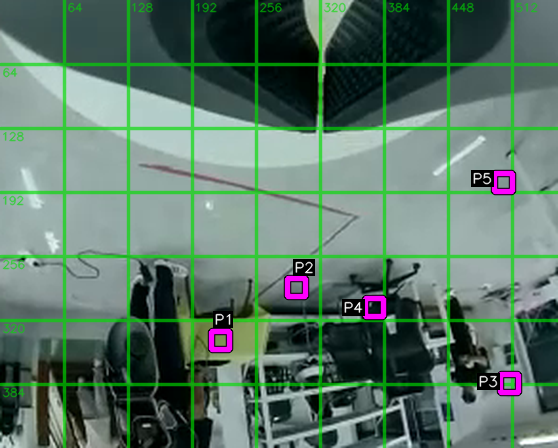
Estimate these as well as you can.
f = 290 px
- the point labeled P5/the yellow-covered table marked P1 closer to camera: The point labeled P5.
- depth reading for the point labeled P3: 13.3 feet.
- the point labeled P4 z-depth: 7.8 feet.
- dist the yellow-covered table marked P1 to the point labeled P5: 7.6 feet.
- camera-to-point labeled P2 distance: 9.1 feet.
